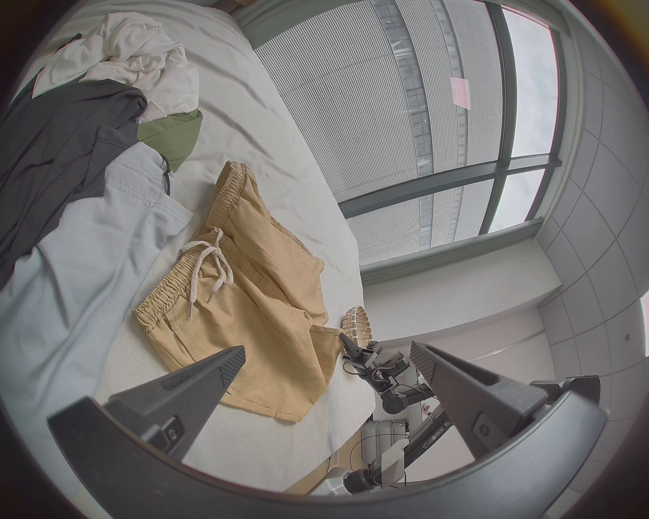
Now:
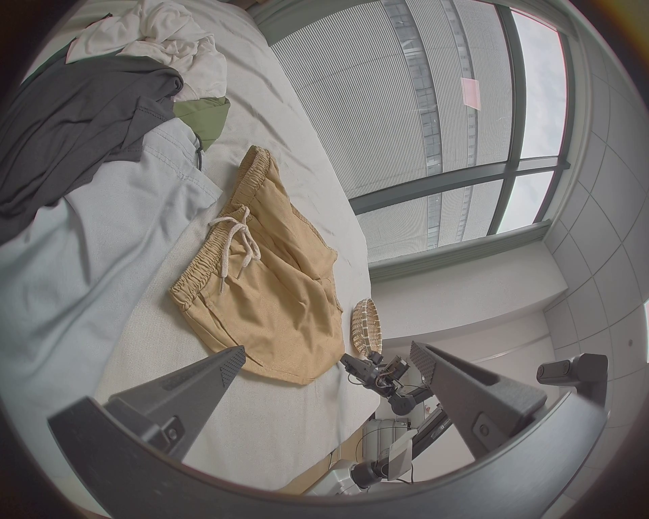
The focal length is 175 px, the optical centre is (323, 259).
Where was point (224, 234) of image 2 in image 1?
[195, 257]
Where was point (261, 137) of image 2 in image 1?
[238, 148]
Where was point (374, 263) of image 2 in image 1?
[367, 266]
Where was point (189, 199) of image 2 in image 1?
[157, 228]
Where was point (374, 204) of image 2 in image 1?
[365, 207]
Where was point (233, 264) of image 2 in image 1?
[204, 287]
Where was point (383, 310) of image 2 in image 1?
[376, 314]
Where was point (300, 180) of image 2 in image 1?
[283, 190]
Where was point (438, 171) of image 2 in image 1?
[429, 171]
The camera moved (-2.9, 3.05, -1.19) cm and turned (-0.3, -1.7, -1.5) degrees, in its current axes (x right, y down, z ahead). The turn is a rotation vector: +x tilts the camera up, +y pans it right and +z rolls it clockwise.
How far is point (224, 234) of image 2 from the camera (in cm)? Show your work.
Match in image 1: (195, 257)
Lens distortion: too large to triangulate
Estimated depth: about 22.5 cm
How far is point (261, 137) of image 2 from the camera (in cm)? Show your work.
Match in image 1: (238, 148)
Lens distortion: too large to triangulate
Estimated depth: about 35.9 cm
